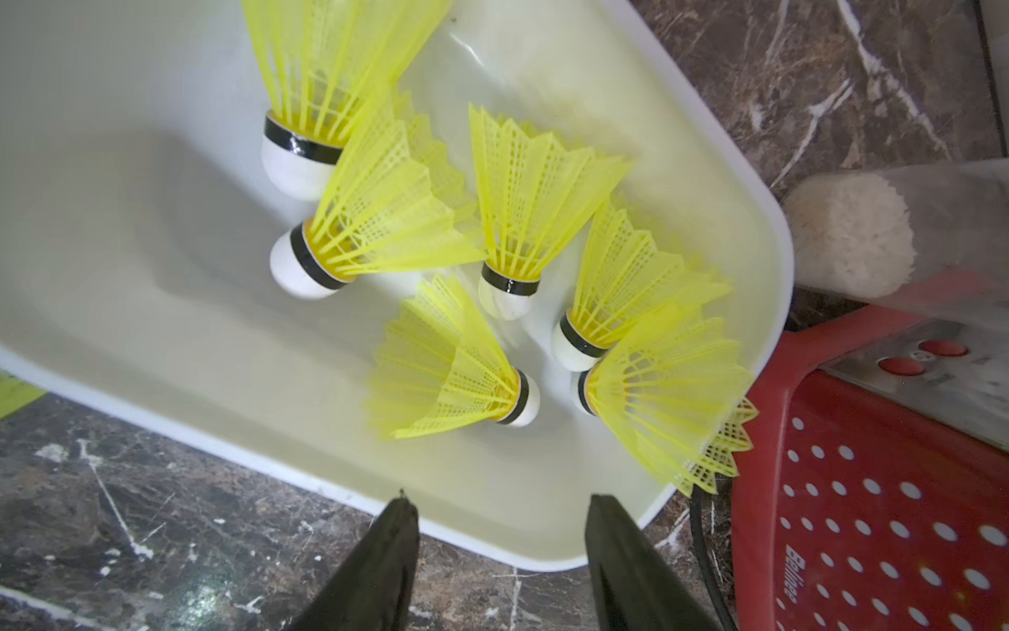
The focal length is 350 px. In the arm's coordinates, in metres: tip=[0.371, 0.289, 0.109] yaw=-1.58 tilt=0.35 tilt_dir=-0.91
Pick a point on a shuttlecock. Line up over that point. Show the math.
Shuttlecock: pixel (453, 382)
Going straight down, the gripper lands at: (470, 414)
Error right in the picture ≈ -0.006 m
Error up in the picture ≈ 0.014 m
Picture right, in the arm's axes = (cos(yaw), sin(yaw)) = (cos(-1.58), sin(-1.58)) = (-0.009, -1.000)
Picture up, in the arm's axes = (-sin(yaw), cos(yaw)) = (1.000, -0.009)
Move = error right × picture right + error up × picture up = -0.006 × (-0.009, -1.000) + 0.014 × (1.000, -0.009) = (0.014, 0.006) m
Goal = tip + move = (0.371, 0.289) + (0.014, 0.006) = (0.385, 0.295) m
Length of the move = √(0.014² + 0.006²) = 0.015 m
Lined up already (within 0.02 m)? 0.015 < 0.02, so yes
